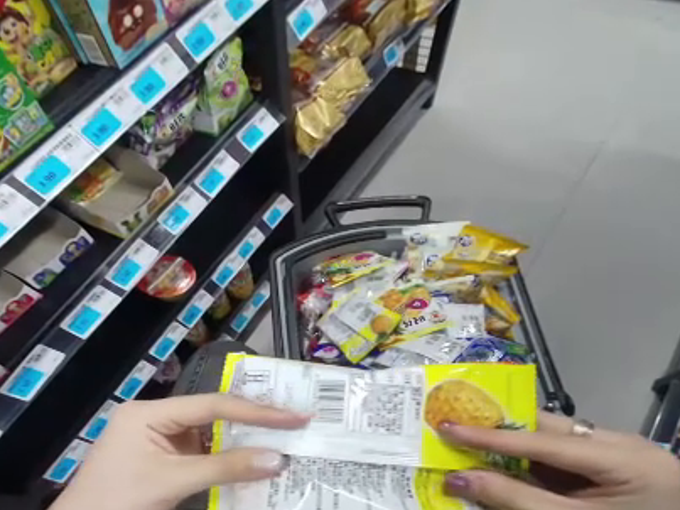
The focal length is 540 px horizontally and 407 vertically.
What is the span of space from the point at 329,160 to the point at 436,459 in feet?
4.37

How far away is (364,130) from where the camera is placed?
5.283 ft

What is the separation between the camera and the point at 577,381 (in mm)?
1211

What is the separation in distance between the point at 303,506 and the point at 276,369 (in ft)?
0.26

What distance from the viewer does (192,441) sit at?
0.23m

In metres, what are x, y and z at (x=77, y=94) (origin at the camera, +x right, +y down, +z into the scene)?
(-0.230, -0.180, 0.486)

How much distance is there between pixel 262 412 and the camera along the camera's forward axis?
21.6 cm

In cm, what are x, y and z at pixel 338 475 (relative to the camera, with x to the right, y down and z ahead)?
(0.0, 12.0, 20.8)

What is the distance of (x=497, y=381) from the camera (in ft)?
0.80

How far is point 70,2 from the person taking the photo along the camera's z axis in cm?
46.4

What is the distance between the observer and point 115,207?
686mm

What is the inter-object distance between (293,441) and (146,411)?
0.219 feet

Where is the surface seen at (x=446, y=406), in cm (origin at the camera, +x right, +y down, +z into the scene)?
(4.6, 8.9, 23.5)

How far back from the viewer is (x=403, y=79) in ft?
5.61

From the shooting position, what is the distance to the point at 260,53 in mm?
741
